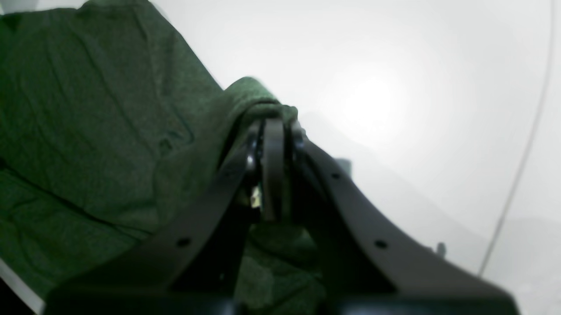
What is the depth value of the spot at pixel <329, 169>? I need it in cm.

8.4 cm

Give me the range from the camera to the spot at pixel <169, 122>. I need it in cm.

19.0 cm

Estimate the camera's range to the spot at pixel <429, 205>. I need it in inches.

6.4 in

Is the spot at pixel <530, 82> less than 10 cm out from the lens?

No

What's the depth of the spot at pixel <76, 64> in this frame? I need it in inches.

8.5 in

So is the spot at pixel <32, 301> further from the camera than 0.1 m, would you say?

Yes

